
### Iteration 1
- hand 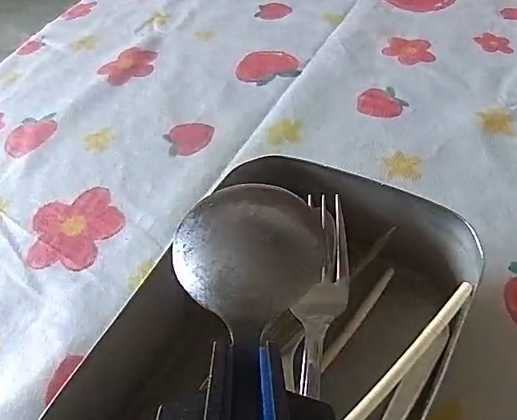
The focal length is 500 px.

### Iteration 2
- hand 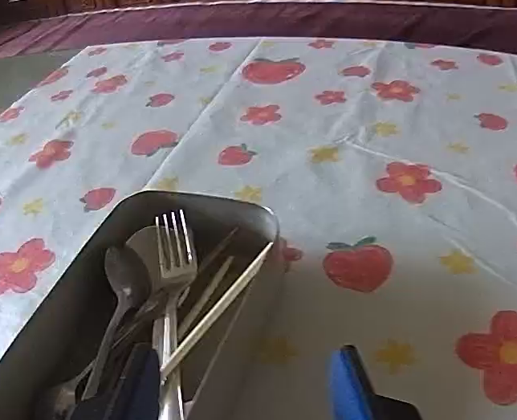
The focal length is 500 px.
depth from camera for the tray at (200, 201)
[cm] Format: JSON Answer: {"value_cm": 34.3}
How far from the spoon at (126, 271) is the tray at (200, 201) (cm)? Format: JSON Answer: {"value_cm": 7.0}
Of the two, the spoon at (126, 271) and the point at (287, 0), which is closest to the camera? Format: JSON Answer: {"value": "spoon at (126, 271)"}
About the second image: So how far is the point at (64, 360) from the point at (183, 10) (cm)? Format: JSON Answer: {"value_cm": 119.1}
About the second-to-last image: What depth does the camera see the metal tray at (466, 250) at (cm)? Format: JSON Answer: {"value_cm": 19.8}
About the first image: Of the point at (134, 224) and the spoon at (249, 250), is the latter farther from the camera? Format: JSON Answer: {"value": false}
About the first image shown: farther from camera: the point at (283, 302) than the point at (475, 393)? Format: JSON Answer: {"value": false}
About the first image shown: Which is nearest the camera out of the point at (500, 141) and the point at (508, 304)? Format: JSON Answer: {"value": "point at (508, 304)"}
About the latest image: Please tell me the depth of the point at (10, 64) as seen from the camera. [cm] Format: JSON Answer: {"value_cm": 84.6}
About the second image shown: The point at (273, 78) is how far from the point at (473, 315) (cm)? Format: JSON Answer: {"value_cm": 39.9}
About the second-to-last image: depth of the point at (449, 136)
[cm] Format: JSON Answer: {"value_cm": 31.0}
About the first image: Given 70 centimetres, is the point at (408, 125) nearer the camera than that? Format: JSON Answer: {"value": true}
